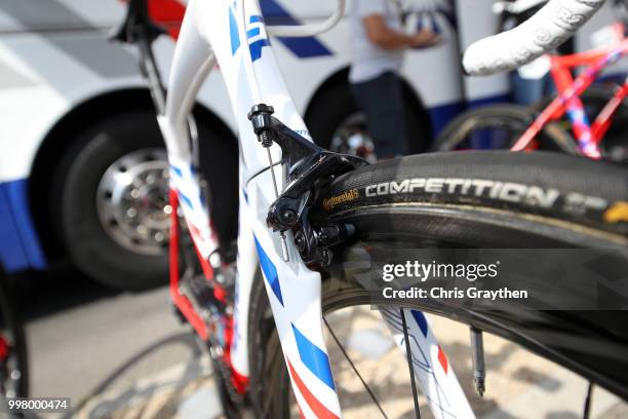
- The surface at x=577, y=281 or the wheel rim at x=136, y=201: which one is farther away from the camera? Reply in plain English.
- Ranking the surface at x=577, y=281 and the wheel rim at x=136, y=201 by depth, the farther comes out as the wheel rim at x=136, y=201.
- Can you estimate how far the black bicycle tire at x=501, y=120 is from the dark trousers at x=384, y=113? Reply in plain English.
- The estimated distance from the black bicycle tire at x=501, y=120 to the dark trousers at x=384, y=113 is 0.64 m.
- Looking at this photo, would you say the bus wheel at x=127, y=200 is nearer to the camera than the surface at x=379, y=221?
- No
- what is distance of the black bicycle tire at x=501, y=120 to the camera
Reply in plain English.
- The estimated depth of the black bicycle tire at x=501, y=120 from the camera is 3.40 m.
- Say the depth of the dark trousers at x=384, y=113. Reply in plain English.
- The distance between the lens and the dark trousers at x=384, y=113 is 3.43 m.
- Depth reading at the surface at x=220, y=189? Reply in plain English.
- The distance between the lens and the surface at x=220, y=189 is 3.64 m.
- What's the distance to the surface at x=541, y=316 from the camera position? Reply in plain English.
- The distance from the camera to the surface at x=541, y=316 is 1.38 m.
